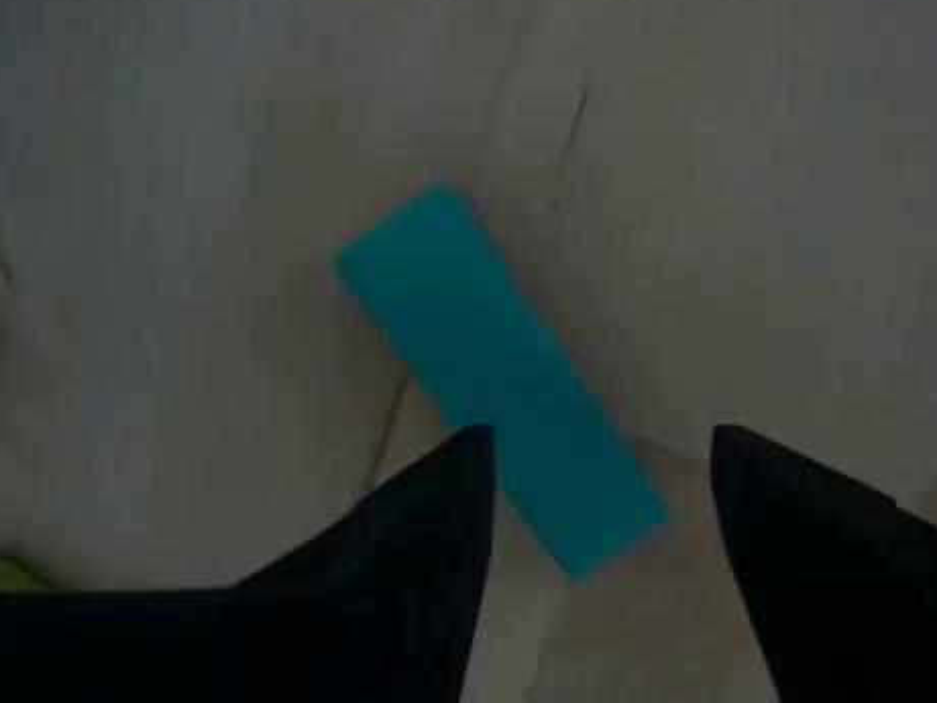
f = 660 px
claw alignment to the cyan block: left by 2 cm / up by 1 cm
